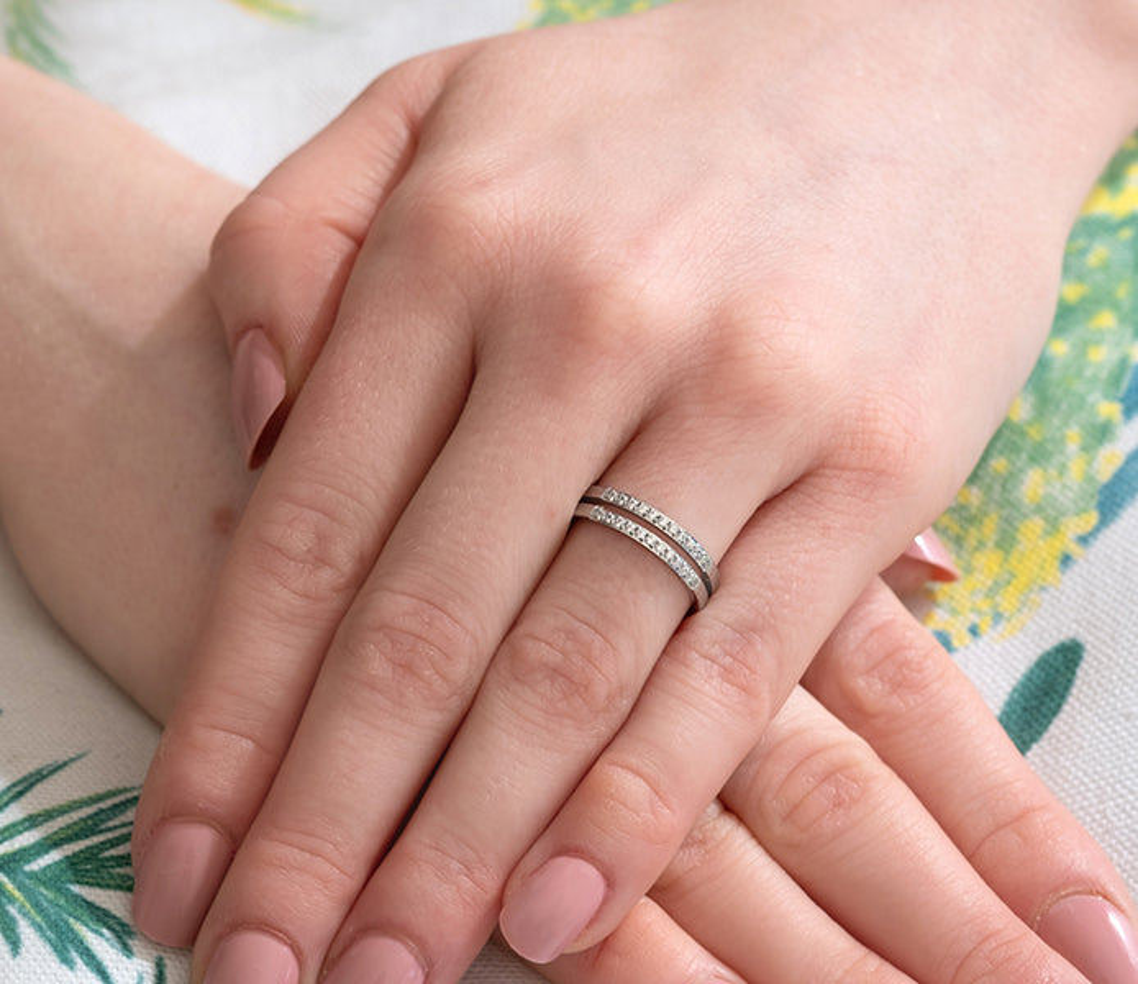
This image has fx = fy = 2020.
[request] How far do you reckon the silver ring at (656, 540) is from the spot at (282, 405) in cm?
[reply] about 5.6 cm
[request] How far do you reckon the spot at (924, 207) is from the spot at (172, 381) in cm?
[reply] about 10.6 cm
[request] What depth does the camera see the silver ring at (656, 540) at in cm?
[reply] about 23.8 cm
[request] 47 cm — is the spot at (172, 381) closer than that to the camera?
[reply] yes
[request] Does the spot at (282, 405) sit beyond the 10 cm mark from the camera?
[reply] yes
